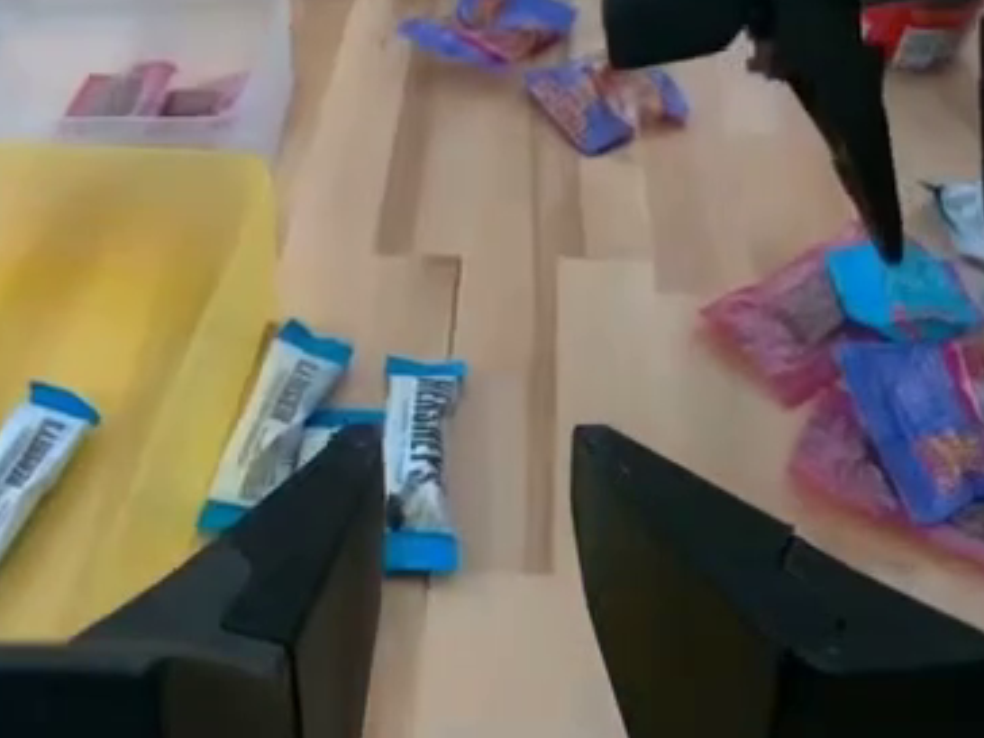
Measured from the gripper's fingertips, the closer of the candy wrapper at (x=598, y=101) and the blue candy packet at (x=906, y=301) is the blue candy packet.
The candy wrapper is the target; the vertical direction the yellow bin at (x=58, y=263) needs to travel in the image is up.
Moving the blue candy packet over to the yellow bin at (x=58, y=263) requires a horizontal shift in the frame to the left.
